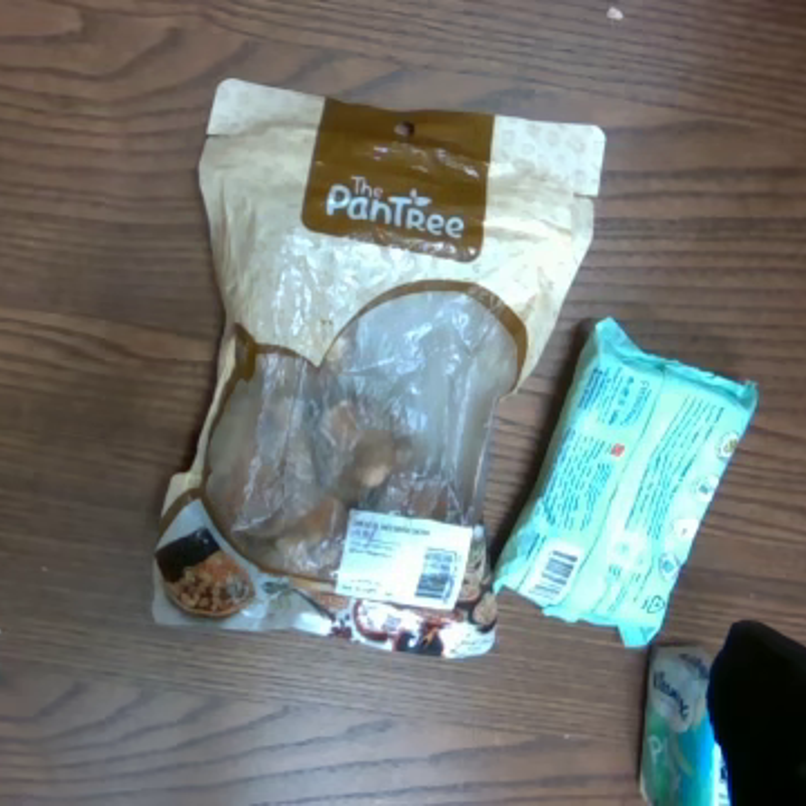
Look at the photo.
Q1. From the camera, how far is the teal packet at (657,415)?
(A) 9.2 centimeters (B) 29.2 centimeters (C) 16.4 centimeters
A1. B

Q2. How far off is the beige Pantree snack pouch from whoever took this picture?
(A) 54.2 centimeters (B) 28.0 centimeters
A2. B

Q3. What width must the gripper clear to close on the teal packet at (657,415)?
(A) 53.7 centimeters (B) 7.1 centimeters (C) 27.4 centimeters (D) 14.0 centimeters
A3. B

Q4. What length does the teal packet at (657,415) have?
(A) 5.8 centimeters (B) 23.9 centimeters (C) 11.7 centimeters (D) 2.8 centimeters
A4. C

